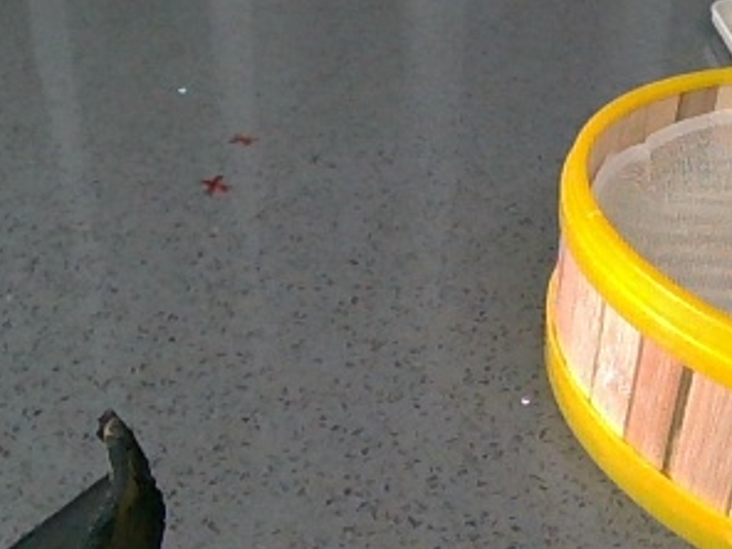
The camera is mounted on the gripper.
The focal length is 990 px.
The distance from the camera to the spot at pixel (50,300) exceeds that to the spot at pixel (577,401) by 3.2 inches.
The Euclidean distance from the spot at pixel (495,226) to the spot at pixel (458,97) measures 5.7 inches.
The nearer to the camera, of the spot at pixel (495,226) and the spot at pixel (337,35), is the spot at pixel (495,226).
A string stretched from the spot at pixel (337,35) to the spot at pixel (50,300) would measure 12.6 inches.
Of the spot at pixel (290,179) and the spot at pixel (458,97), the one nearer the lens is the spot at pixel (290,179).
